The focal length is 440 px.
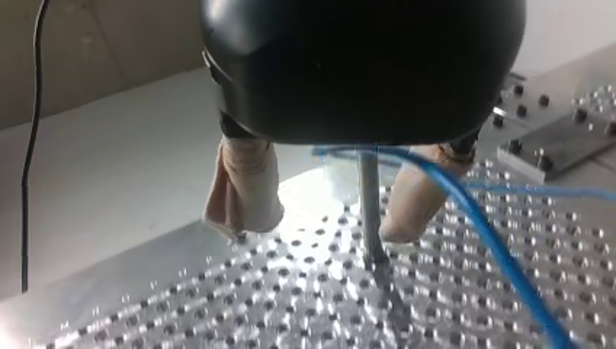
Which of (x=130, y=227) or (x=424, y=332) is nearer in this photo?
(x=424, y=332)

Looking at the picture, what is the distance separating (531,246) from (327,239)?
136 mm

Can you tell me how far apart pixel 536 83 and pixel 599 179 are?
161mm

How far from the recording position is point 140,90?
92.46 inches

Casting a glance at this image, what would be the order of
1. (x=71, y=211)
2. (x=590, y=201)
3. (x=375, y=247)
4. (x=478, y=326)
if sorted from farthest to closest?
1. (x=71, y=211)
2. (x=590, y=201)
3. (x=375, y=247)
4. (x=478, y=326)

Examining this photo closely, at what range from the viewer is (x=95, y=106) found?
89.12 inches

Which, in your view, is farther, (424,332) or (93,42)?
(93,42)

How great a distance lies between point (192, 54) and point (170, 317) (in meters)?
2.39

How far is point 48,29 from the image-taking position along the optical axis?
6.913ft

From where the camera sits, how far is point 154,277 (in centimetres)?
31.4

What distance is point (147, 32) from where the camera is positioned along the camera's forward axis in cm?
230.0

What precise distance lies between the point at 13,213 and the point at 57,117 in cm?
74.5

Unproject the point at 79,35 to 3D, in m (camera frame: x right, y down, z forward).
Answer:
(-1.150, -0.750, 2.177)

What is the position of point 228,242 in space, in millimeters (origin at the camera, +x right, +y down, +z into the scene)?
(-63, 40, 332)

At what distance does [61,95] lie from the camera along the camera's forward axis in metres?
2.27

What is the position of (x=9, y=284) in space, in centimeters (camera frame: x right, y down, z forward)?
(-94.2, 29.8, 137.0)

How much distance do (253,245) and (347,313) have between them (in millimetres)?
94

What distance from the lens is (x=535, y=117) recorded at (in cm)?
41.0

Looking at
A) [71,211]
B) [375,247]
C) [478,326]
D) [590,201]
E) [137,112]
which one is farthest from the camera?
[137,112]

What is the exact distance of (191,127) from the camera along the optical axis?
77.22 inches

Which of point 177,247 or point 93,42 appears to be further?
point 93,42

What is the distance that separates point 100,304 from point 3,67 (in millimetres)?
2371

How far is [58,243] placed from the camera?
1.47 meters
